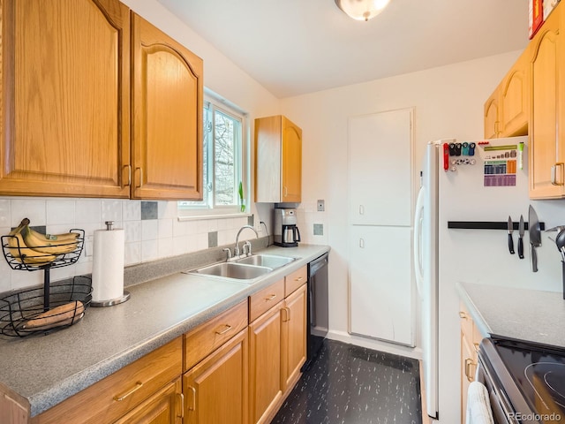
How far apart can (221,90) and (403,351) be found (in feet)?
8.82

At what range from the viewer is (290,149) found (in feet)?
8.32

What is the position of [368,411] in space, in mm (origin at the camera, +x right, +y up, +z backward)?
(554, -1281, -1713)

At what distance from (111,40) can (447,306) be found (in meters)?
2.03

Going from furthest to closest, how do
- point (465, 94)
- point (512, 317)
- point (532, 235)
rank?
1. point (465, 94)
2. point (532, 235)
3. point (512, 317)

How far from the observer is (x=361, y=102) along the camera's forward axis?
2.54 metres

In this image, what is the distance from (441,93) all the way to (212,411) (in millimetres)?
2695

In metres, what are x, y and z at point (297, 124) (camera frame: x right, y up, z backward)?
(0.15, 0.93, -2.83)

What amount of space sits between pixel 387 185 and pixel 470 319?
1384mm

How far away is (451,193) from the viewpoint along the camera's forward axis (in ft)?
4.86

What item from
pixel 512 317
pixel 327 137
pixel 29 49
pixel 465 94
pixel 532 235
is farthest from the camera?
pixel 327 137

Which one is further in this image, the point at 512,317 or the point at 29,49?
the point at 512,317

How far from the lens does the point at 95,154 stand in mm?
951

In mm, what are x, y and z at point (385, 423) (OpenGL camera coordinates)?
(622, -1279, -1610)

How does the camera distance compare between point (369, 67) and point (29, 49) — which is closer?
point (29, 49)

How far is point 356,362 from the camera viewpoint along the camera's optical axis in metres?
2.26

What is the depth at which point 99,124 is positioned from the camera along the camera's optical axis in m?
0.96

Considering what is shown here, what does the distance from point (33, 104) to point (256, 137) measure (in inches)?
70.5

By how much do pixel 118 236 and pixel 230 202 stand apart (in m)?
1.26

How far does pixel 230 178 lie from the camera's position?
2316mm

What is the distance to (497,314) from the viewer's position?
1081 mm

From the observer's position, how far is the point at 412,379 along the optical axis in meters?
2.03
